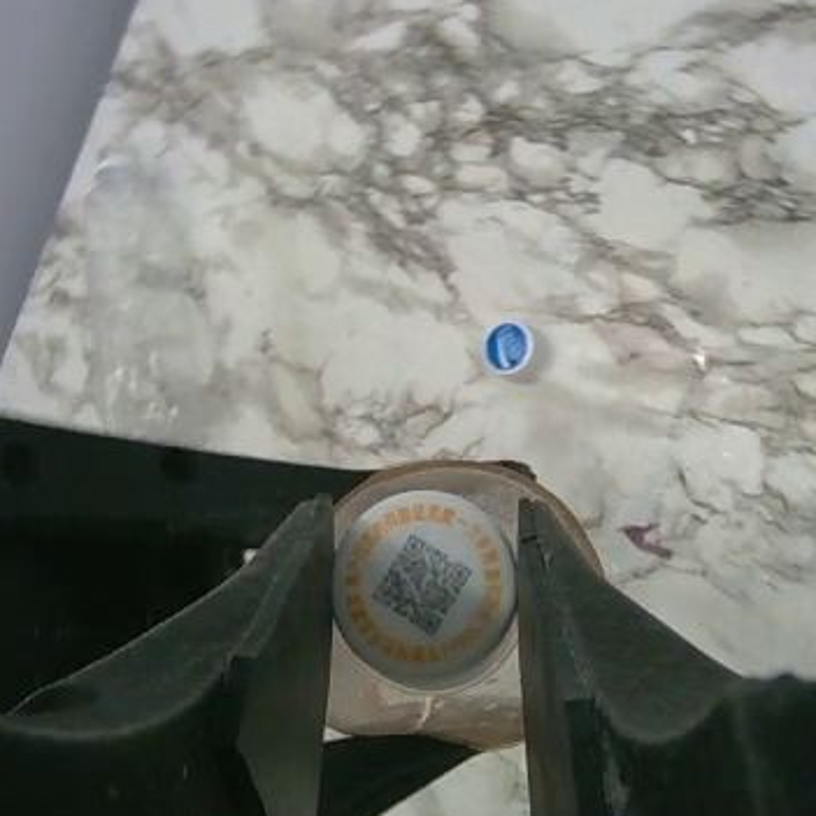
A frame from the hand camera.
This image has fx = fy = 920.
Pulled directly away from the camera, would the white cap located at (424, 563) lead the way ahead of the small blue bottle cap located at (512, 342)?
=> no
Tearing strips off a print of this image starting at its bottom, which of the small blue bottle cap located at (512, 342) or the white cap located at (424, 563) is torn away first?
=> the white cap
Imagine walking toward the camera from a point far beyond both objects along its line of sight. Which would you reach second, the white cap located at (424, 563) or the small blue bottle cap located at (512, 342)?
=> the white cap
